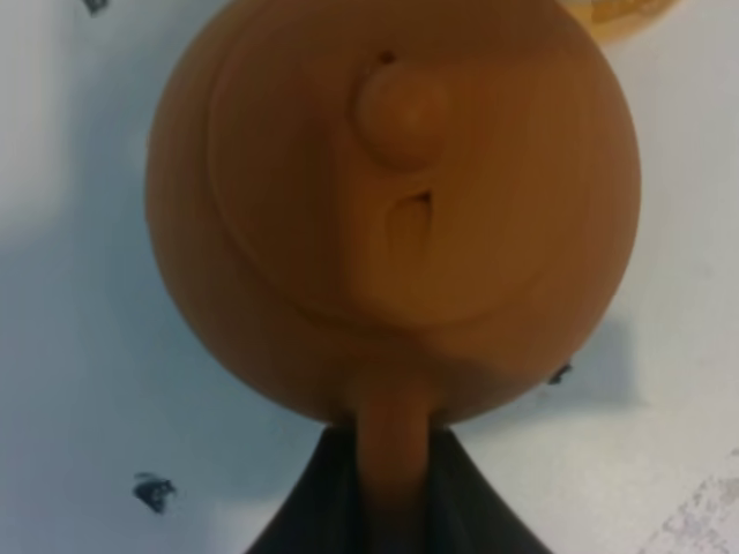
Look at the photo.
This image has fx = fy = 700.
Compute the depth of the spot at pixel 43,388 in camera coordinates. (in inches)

7 inches

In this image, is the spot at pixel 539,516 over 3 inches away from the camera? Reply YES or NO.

YES

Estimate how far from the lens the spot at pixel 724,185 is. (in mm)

162 millimetres

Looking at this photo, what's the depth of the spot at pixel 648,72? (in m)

0.16 metres

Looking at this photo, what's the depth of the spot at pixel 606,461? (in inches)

7 inches

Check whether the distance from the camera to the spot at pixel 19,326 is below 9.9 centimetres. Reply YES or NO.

NO

